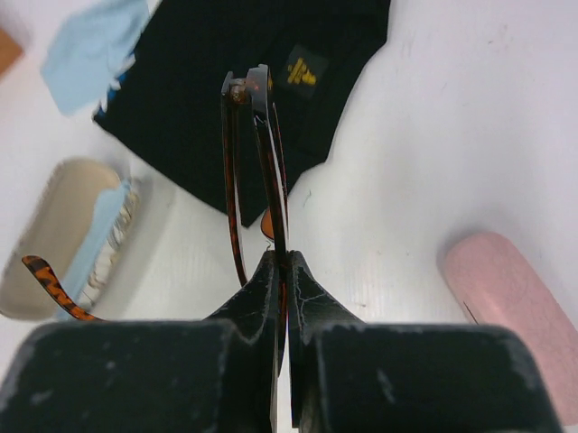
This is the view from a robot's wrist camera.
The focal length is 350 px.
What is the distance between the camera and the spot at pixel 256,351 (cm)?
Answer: It's roughly 4.4 centimeters from the lens.
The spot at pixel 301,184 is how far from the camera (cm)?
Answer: I'd say 33.8 centimeters.
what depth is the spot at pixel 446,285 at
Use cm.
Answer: It's roughly 31.4 centimeters from the lens.
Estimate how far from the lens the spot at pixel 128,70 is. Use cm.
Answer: The camera is 34.1 centimeters from the spot at pixel 128,70.
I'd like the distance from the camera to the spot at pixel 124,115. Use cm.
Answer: Roughly 33.6 centimeters from the viewpoint.
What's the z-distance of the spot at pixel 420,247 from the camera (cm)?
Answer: About 32.0 centimeters.
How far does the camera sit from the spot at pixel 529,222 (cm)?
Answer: Around 31.4 centimeters.
